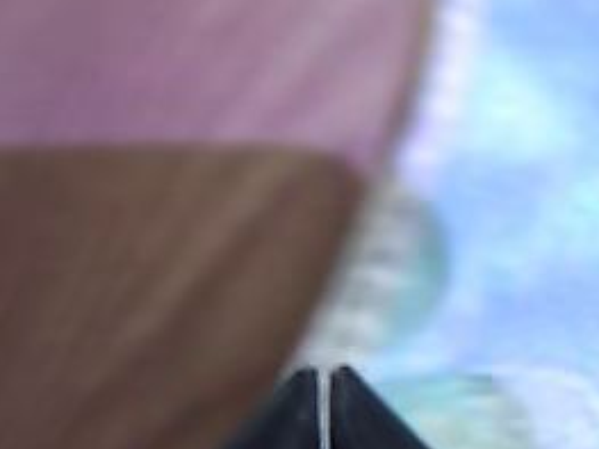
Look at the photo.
does the spot at column 64, row 331 sit further than 8 cm away from the lens
A. Yes B. No
A
depth from camera for the spot at column 290, row 176
A. 25.1 cm B. 12.2 cm C. 17.5 cm D. 36.1 cm
C
From this vantage point, how far off is the spot at column 442, row 188?
A. 31.1 cm B. 16.1 cm
B
For the spot at column 424, row 404 and the spot at column 121, row 99, whose distance to the camera is larger?
A. the spot at column 424, row 404 B. the spot at column 121, row 99
B
